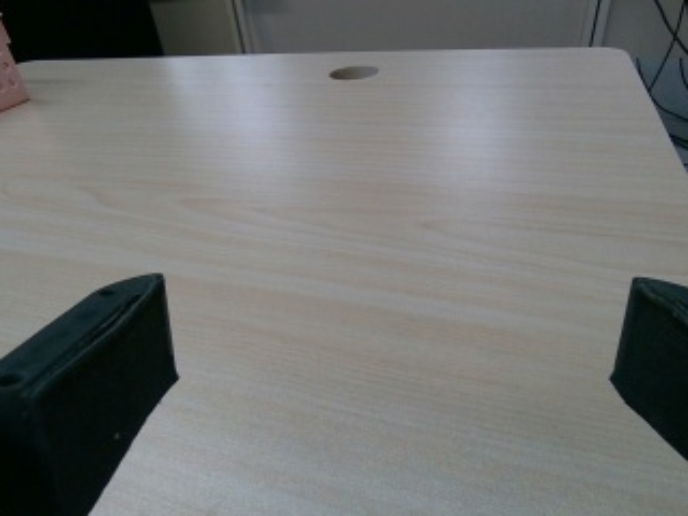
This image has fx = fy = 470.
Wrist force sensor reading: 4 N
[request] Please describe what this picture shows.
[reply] The picture shows a mostly bare, light wood-grain table seen between two dark gripper fingers, with part of a pink object at the left edge and some dark cables at the upper right.
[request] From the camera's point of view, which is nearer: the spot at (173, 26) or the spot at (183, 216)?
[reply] spot at (183, 216)
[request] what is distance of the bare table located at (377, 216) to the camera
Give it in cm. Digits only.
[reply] 24.9
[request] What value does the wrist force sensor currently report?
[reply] The wrist force sensor reports 4 N.
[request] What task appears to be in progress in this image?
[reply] No specific task is evident, as the open gripper is simply positioned over an empty area.
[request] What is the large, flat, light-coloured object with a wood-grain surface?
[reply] A table
